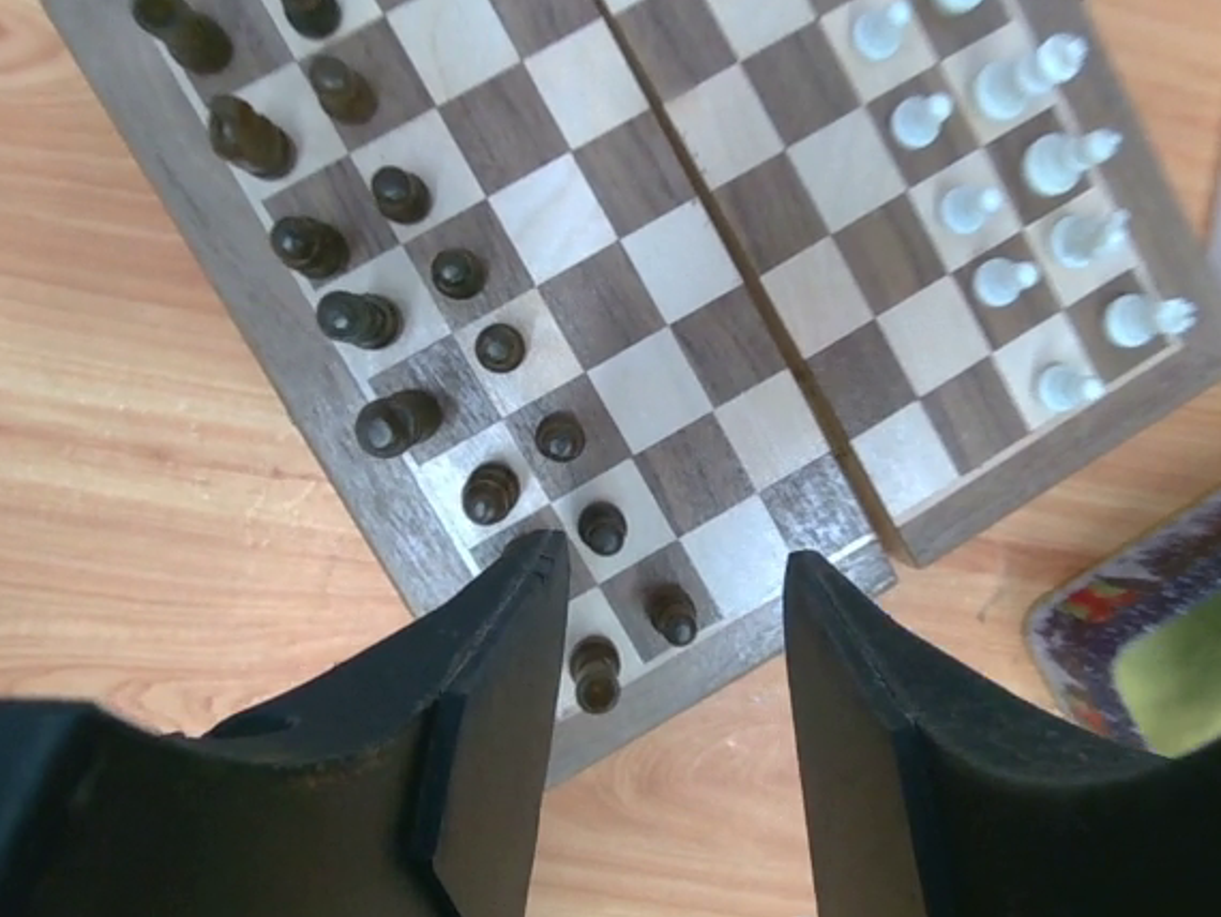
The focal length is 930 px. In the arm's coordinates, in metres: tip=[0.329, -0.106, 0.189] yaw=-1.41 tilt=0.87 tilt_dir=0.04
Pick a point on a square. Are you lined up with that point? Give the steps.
Square: pixel (549, 208)
Spot straight below the gripper: (609, 498)
Error right in the image ≈ -0.021 m
Error up in the image ≈ 0.090 m
Image right, in the arm's axes = (cos(yaw), sin(yaw)) = (cos(-1.41), sin(-1.41)) = (0.160, -0.987)
Image up, in the arm's axes = (-sin(yaw), cos(yaw)) = (0.987, 0.160)
Move = error right × image right + error up × image up = -0.021 × (0.160, -0.987) + 0.090 × (0.987, 0.160) = (0.085, 0.035) m
Target = tip + move = (0.329, -0.106) + (0.085, 0.035) = (0.414, -0.071) m
Length of the move = √(0.085² + 0.035²) = 0.092 m
Lined up (within 0.02 m)? 0.092 ≥ 0.02, so no
